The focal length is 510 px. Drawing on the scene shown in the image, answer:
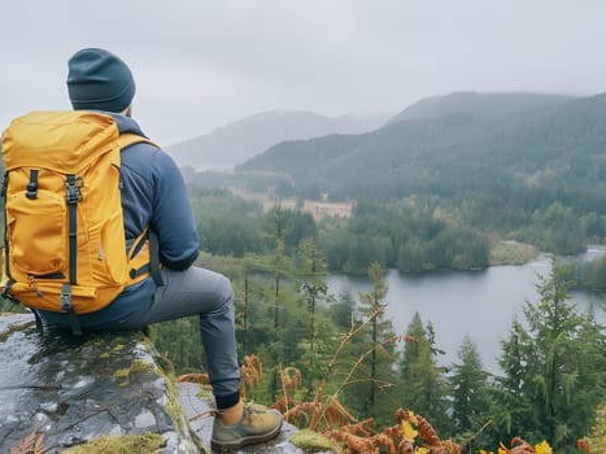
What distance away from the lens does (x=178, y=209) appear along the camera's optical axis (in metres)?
2.48

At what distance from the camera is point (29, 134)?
2.17 metres

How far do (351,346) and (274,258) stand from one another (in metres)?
4.88

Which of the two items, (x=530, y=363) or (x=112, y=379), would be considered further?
(x=530, y=363)

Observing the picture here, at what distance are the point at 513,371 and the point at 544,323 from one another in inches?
107

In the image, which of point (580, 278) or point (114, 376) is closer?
point (114, 376)

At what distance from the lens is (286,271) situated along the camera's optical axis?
2110 centimetres

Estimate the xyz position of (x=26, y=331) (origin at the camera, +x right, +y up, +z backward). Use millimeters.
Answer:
(-1602, -607, -3010)

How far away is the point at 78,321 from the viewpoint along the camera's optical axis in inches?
93.8

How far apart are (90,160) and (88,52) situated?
634 millimetres

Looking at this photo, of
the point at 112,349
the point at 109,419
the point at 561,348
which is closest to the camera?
the point at 109,419

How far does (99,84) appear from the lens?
245 cm

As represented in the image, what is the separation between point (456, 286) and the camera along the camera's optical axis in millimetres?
74284

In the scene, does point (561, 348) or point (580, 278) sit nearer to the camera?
point (561, 348)

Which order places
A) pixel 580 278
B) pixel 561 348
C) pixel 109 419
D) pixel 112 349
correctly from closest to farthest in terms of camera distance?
1. pixel 109 419
2. pixel 112 349
3. pixel 561 348
4. pixel 580 278

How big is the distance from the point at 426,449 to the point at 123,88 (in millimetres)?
2255

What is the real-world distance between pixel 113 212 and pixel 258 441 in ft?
4.95

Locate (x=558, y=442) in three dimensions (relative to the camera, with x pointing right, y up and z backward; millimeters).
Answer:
(9179, -7758, -17983)

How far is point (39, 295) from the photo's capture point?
7.28 feet

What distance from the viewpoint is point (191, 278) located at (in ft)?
8.55

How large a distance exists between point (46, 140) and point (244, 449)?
6.07ft

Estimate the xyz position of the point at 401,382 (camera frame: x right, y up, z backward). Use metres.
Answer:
(4.64, -7.28, -23.76)

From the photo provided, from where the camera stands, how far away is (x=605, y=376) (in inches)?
775
